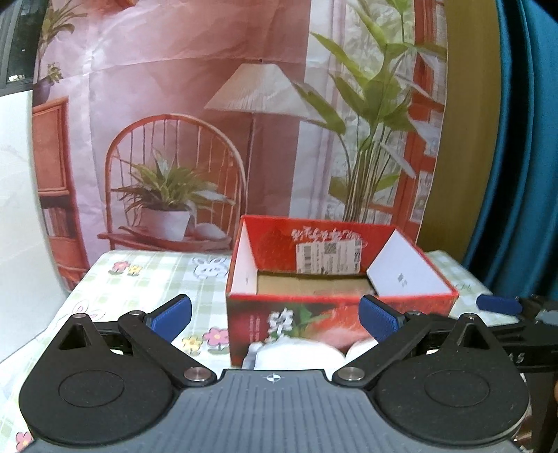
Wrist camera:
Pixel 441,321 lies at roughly 8.5 centimeters from the camera.
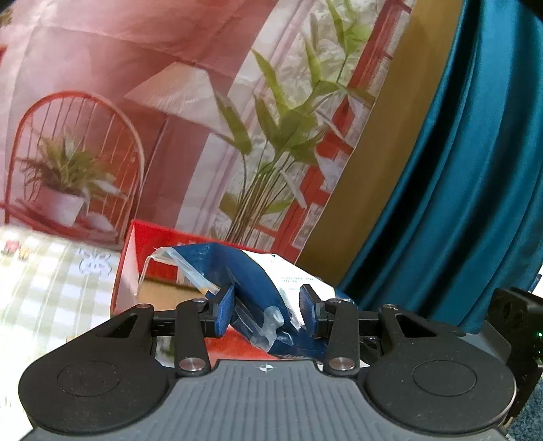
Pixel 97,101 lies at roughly 44.3 centimeters from the camera.
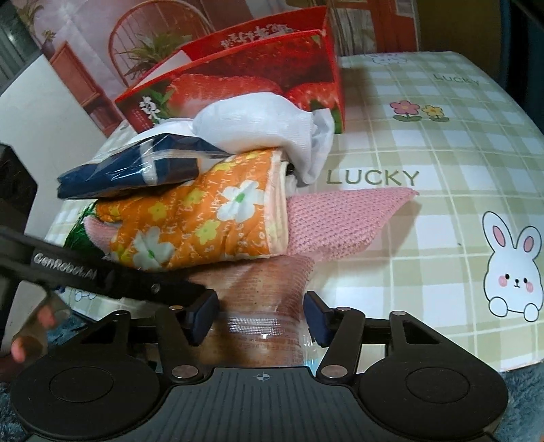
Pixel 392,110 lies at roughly 29.8 centimeters from the camera.
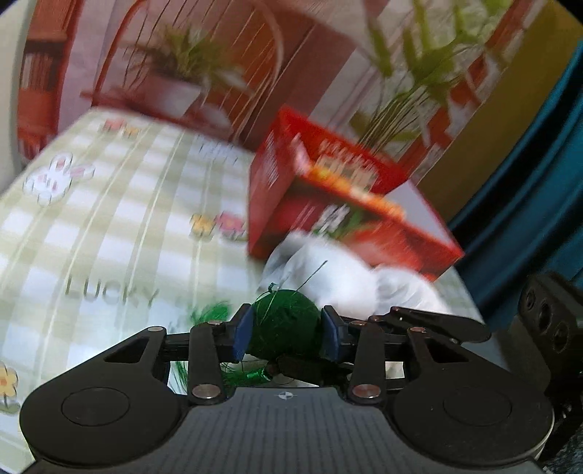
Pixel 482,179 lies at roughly 76.3 centimeters from the camera.
